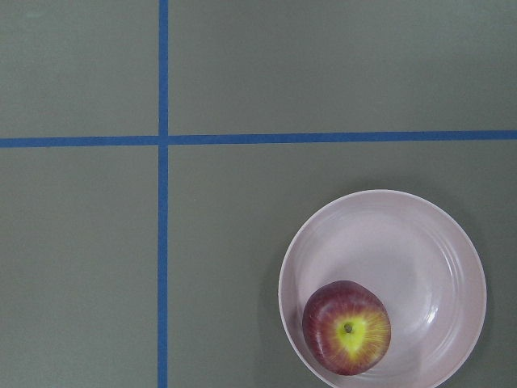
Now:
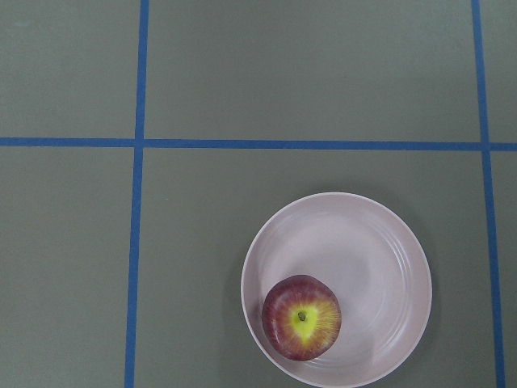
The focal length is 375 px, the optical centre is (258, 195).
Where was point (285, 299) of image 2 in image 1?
[330, 310]
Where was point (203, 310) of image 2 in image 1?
[238, 318]
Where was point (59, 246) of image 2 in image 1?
[84, 253]
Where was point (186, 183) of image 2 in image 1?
[215, 182]
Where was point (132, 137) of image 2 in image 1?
[156, 134]
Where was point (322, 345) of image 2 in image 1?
[371, 359]
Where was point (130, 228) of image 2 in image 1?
[157, 232]
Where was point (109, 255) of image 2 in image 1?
[136, 260]
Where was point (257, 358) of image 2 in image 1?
[296, 367]
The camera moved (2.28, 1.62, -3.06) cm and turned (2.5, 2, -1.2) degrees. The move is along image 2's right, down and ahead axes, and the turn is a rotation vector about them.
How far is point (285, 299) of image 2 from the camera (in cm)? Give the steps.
Match in image 1: (330, 310)
Lens distortion: small
With the camera's turn undone = (330, 310) rotated by (-2.5, -2, 1.2) degrees = (315, 329)
Parallax in x = 315 − 285 = 30 px
Pixels from centre = 315 − 258 = 57 px
Depth = (focal length × move right − pixels from centre × move ahead) / parallax = (375 × 2.28 − 57 × (-3.06)) / 30 = (855 − (-174.42)) / 30 = 1029.42 / 30 = 34.3 cm
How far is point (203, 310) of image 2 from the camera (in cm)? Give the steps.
Match in image 1: (238, 318)
Lens distortion: small
With the camera's turn undone = (238, 318) rotated by (-2.5, -2, 1.2) degrees = (222, 336)
Parallax in y = 336 − 310 = 26 px
Pixels from centre = 336 − 195 = 141 px
Depth = (focal length × move down − pixels from centre × move ahead) / parallax = (375 × 1.62 − 141 × (-3.06)) / 26 = (607.5 − (-431.46)) / 26 = 1038.96 / 26 = 40.0 cm
